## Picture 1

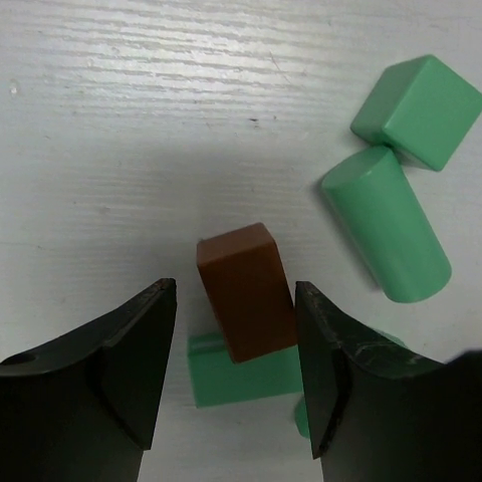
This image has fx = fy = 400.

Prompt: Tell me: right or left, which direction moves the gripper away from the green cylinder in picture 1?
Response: Left

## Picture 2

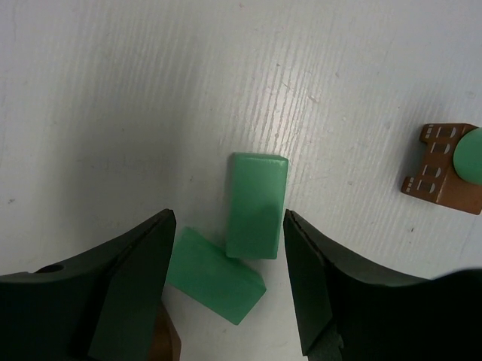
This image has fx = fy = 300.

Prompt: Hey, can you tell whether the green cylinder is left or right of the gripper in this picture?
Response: Right

